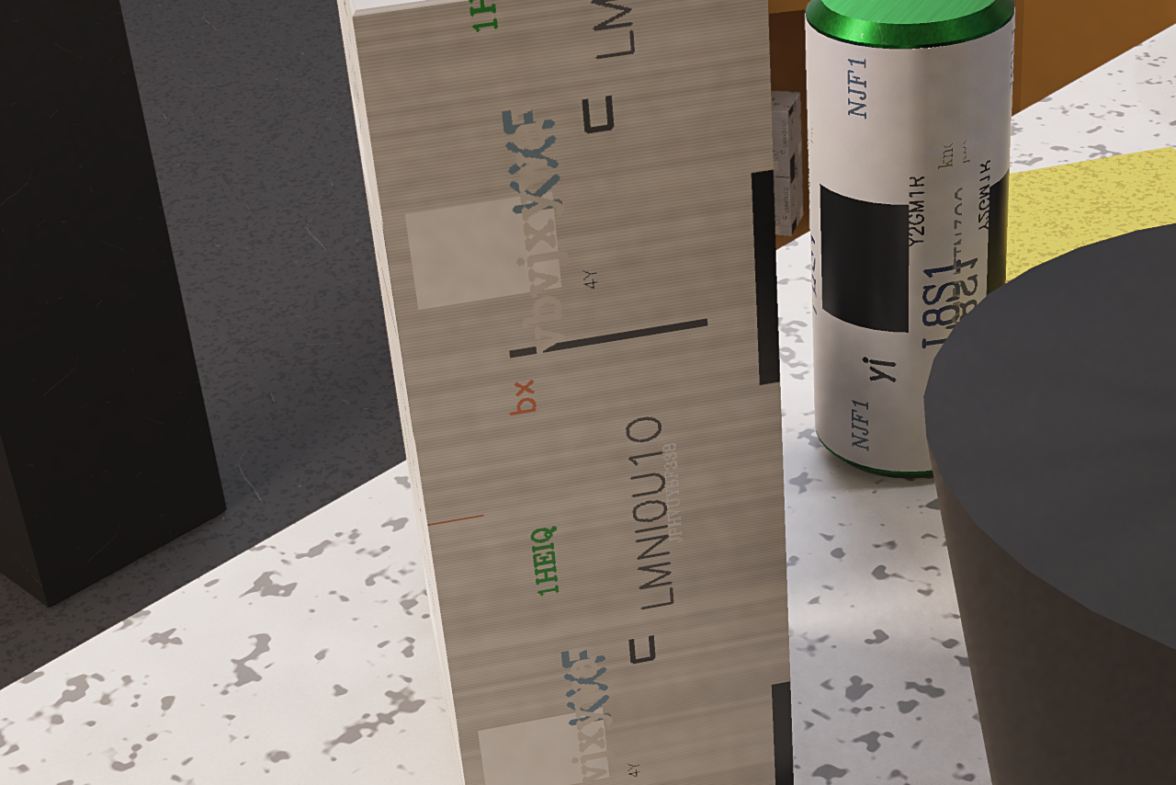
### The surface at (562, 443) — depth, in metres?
0.371 metres

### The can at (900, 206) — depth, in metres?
0.499 metres

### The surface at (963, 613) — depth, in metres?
0.328 metres

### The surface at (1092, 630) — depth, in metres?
0.277 metres

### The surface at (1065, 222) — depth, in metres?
0.619 metres

